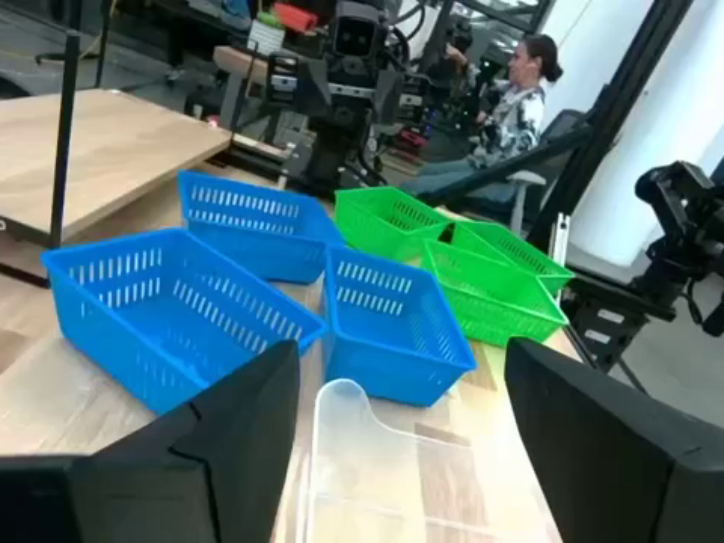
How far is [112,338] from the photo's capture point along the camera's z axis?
11.09 inches

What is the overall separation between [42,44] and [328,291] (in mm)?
4854

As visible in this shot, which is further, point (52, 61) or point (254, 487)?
point (52, 61)

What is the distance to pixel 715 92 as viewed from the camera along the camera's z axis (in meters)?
2.96

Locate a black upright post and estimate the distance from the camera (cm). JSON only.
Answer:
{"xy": [62, 122], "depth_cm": 30.3}

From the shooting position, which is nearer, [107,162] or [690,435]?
[690,435]

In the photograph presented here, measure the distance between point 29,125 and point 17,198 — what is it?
172 millimetres

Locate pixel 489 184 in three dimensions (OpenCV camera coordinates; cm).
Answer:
(19.9, -13.6, 76.9)

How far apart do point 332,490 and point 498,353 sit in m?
0.29

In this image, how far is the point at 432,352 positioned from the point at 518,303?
0.22 m

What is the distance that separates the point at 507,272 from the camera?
1.955ft

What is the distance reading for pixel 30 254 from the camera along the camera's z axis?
0.38 m

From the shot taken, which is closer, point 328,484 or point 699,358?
point 328,484

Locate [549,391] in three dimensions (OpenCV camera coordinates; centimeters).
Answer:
(3.3, 2.1, 8.6)

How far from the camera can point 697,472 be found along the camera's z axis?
5.4 cm

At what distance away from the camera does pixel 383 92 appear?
0.54 meters

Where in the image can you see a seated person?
[521, 91]

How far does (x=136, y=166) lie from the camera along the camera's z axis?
1.627ft

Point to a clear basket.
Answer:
[352,430]

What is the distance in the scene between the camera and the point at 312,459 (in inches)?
12.11
